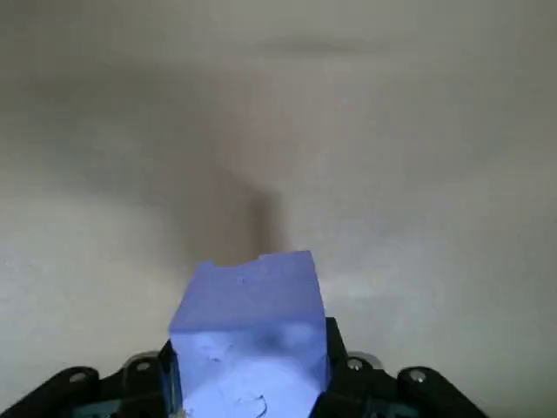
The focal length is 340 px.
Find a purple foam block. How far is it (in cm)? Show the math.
Position in the image: (248, 334)
Endpoints: (173, 345), (325, 332)
Size in the image = √((325 - 173)² + (345 - 332)²) = 153 px
Actual size ≈ 5.4 cm
Depth = focal length × actual size / size in the image = 340 × 5.4 / 153 = 12.0 cm
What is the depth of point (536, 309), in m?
0.254
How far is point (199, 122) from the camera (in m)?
0.190
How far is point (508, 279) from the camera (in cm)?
24.4
